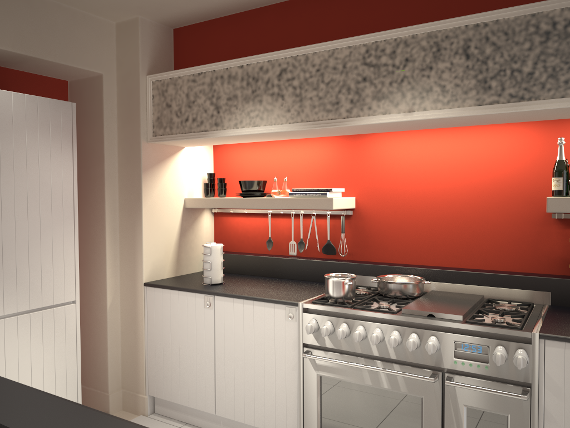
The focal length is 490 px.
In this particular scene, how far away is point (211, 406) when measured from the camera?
3.42 m

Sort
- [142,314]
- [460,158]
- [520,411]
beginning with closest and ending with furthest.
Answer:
[520,411]
[460,158]
[142,314]

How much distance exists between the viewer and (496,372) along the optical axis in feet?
7.95

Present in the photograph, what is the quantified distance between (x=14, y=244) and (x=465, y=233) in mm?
2800

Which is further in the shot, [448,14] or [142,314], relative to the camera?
[142,314]

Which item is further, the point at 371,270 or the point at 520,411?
the point at 371,270

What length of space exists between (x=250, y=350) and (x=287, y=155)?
1.58 m

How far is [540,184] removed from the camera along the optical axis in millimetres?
3040

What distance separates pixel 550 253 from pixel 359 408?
4.90 ft

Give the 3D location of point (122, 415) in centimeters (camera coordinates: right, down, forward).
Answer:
(-125, 157, 380)

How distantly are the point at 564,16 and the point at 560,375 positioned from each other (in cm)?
166

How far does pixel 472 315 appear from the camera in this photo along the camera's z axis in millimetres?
2647

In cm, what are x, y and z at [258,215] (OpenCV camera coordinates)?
(-22, 4, 416)

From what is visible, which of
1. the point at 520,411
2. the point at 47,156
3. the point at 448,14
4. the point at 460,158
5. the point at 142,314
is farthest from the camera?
the point at 142,314

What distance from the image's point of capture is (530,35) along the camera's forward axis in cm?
237

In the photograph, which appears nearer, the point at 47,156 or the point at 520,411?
the point at 520,411

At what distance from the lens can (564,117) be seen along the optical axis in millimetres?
2598

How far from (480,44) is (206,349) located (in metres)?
2.54

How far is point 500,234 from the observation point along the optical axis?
3168mm

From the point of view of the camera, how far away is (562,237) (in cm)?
299

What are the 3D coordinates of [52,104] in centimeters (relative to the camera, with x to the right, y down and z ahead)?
(-144, -66, 305)

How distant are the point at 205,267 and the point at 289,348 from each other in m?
0.93

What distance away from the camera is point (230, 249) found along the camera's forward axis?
434cm
